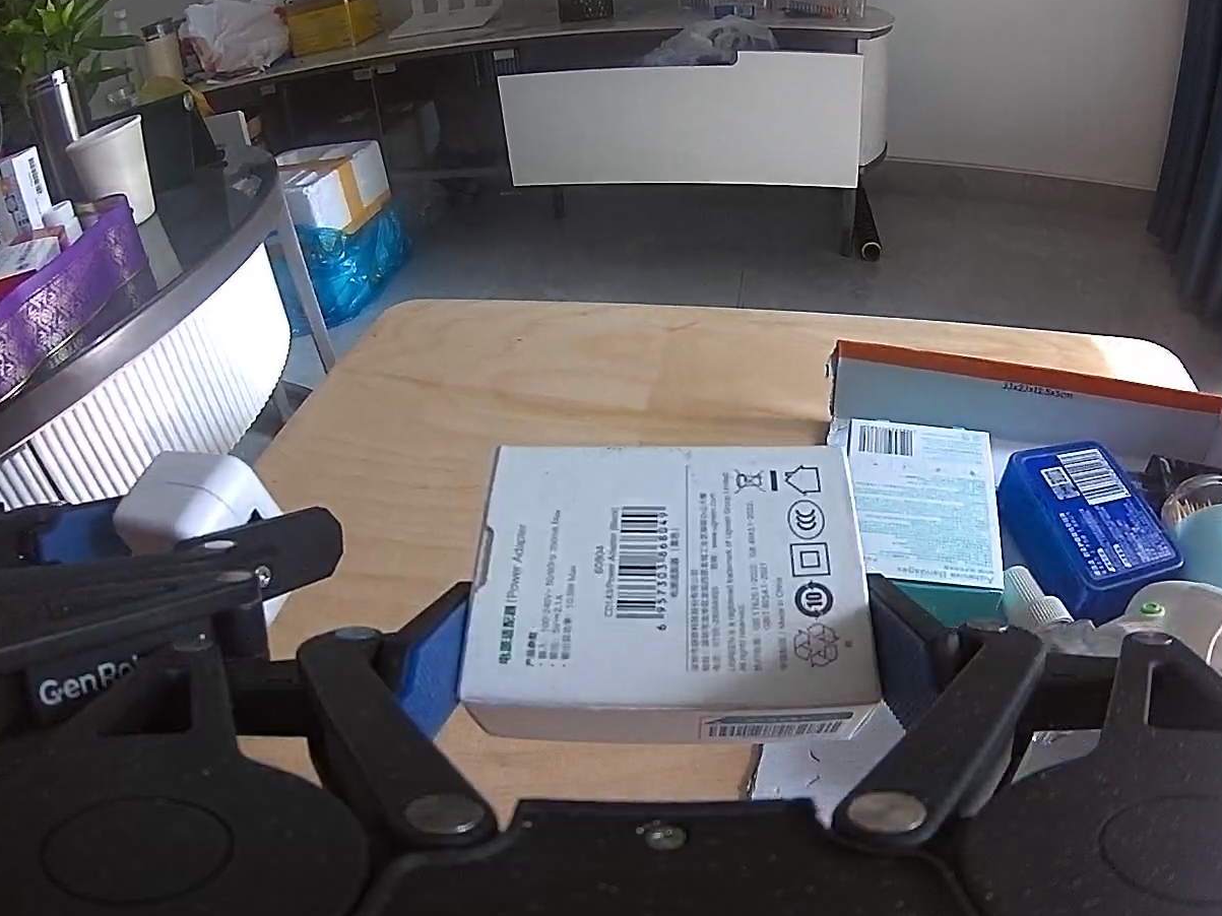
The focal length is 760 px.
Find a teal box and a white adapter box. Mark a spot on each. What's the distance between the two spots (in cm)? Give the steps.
Teal box: at (923, 513), depth ≈ 30.4 cm
White adapter box: at (673, 584), depth ≈ 11.9 cm
Gap across the image ≈ 10.8 cm
Depth gap = 30.4 − 11.9 = 18.5 cm
Total distance = √(gap across the image² + depth gap²) = √(10.8² + 18.5²) = 21.4 cm
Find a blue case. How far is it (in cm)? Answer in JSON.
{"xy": [1092, 529], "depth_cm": 28.4}
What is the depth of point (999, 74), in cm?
139.0
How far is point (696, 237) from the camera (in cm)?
147.0
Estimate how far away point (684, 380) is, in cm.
44.9
